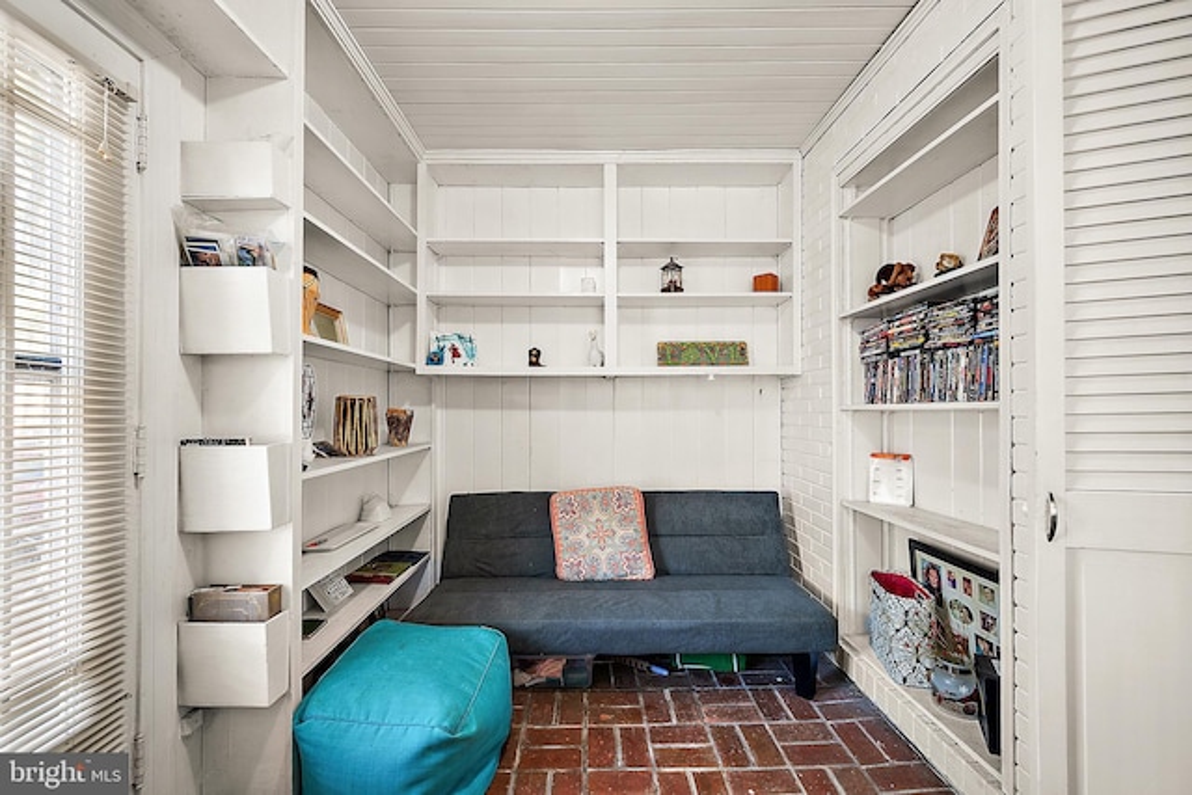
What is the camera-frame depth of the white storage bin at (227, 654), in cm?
135.8
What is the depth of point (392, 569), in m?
2.49
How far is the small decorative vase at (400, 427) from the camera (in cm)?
257.4
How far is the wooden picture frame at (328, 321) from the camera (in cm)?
210.0
